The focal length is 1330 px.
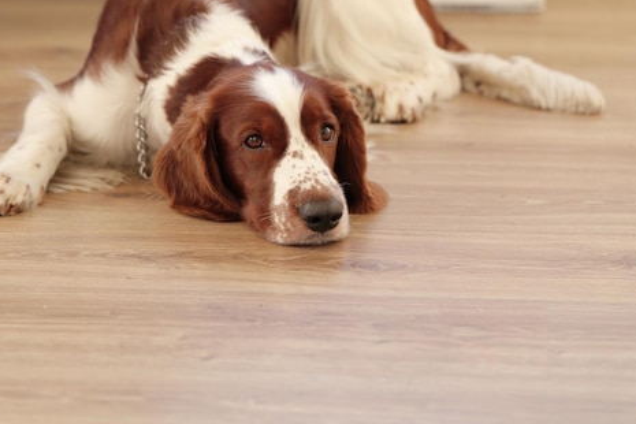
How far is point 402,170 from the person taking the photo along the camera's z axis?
2633mm

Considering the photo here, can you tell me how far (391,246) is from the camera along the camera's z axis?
2.23m

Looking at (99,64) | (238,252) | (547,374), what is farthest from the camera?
(99,64)

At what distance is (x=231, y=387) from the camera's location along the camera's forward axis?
68.3 inches

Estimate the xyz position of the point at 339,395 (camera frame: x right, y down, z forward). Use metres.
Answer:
(0.03, 0.24, 1.72)

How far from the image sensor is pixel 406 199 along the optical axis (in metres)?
2.47

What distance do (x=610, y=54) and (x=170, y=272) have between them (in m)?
1.85

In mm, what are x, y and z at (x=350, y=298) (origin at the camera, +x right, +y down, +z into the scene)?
(50, 132, 2020)

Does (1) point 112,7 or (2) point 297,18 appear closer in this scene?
(1) point 112,7

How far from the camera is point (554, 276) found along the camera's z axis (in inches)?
83.6

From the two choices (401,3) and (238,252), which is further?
(401,3)

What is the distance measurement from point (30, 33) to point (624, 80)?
162 cm

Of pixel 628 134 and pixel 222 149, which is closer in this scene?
pixel 222 149

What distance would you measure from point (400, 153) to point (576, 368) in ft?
3.29

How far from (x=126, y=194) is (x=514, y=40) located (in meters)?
1.57

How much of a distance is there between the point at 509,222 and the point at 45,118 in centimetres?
92

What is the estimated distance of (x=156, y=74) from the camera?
2.47 metres

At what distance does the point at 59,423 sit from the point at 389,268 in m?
0.69

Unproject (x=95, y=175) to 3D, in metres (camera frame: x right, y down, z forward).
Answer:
(-0.43, -0.07, 2.55)

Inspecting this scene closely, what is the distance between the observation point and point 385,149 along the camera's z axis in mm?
2772

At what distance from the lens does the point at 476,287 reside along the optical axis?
2070 millimetres

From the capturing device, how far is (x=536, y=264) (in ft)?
7.13

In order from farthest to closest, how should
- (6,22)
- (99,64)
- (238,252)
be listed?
(6,22), (99,64), (238,252)
